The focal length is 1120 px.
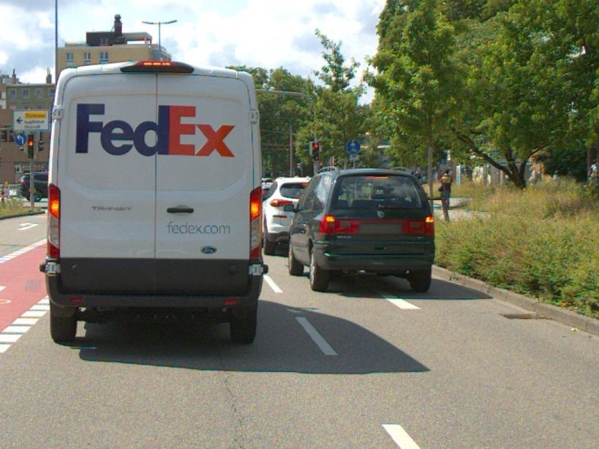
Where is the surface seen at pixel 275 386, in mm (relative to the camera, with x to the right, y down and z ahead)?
(-189, 1176, 8635)

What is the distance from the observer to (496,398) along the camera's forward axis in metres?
8.39

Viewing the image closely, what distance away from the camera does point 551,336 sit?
38.8 ft

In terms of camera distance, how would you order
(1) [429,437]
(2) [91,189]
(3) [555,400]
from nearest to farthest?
(1) [429,437]
(3) [555,400]
(2) [91,189]

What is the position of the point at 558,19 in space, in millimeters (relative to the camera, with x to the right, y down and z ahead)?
(8354, -6362, 37058)

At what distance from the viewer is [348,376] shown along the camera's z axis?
359 inches

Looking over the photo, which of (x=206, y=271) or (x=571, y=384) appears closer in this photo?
(x=571, y=384)

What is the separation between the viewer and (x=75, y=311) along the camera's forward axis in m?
10.3

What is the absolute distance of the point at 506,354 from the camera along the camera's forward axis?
414 inches

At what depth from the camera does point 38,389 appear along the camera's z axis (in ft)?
27.0

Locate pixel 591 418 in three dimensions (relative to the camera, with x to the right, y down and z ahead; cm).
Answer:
(192, 122, 771)

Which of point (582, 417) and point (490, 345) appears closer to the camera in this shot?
point (582, 417)

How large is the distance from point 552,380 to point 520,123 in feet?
89.3

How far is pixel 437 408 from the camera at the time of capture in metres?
8.04

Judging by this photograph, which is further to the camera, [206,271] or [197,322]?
[197,322]

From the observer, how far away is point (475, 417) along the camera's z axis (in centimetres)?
768

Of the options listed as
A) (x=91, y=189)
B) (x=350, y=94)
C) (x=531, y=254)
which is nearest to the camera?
(x=91, y=189)

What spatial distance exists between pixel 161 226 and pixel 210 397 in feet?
6.65

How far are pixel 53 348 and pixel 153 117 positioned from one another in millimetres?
2276

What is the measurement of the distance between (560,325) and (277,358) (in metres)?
4.13

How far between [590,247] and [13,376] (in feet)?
27.5

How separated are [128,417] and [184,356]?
2.63m

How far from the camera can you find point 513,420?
299 inches
